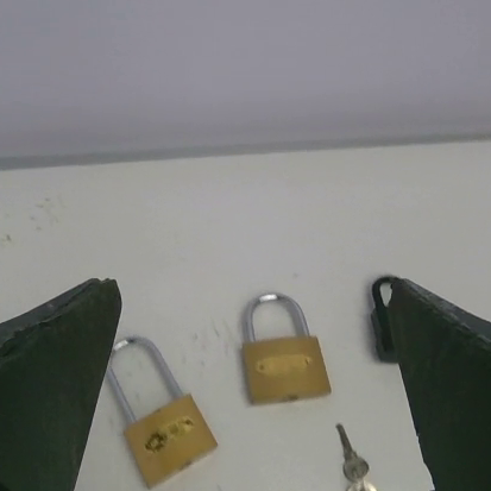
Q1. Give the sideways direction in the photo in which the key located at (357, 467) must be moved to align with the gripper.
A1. Left

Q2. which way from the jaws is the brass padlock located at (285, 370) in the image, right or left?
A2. Right

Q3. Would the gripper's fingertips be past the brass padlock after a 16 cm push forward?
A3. Yes

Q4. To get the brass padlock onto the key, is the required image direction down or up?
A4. Down

